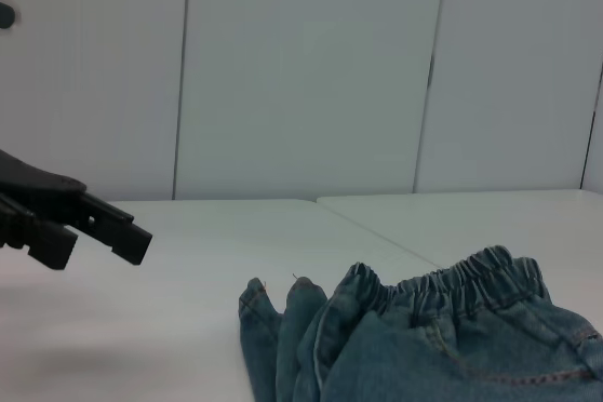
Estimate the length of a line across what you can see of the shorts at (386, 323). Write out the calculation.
Actual size ≈ 23.7 cm
Edges: (239, 323), (590, 323)
Apparent size = 590 − 239 = 351 px
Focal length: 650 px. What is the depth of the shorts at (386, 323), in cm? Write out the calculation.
Depth = focal length × actual size / apparent size = 650 × 23.7 / 351 = 43.9 cm
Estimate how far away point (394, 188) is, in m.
1.02
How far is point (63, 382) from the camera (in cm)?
40.2
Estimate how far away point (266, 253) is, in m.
0.68
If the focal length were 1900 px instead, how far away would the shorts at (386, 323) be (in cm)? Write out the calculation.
Depth = focal length × actual size / apparent size = 1900 × 23.7 / 351 = 128.3 cm
